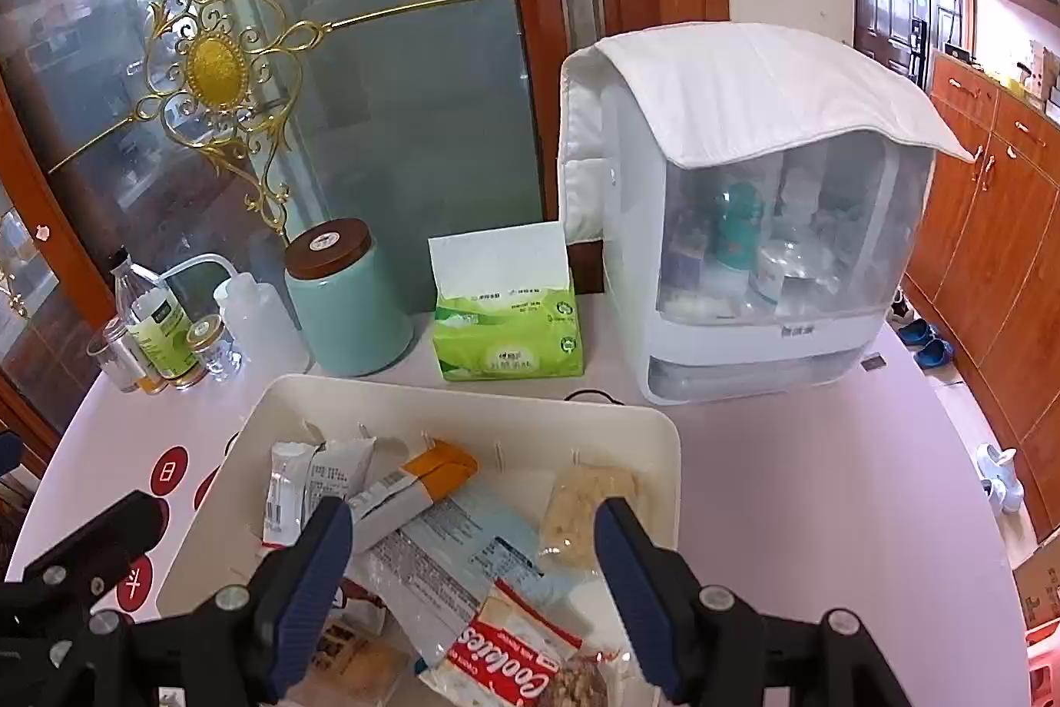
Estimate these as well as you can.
The estimated length of the teal jar at pixel x=349, y=304 is 6.2 inches.
As far as I can tell, the tray at pixel x=472, y=402 is 12.7 inches from the camera.
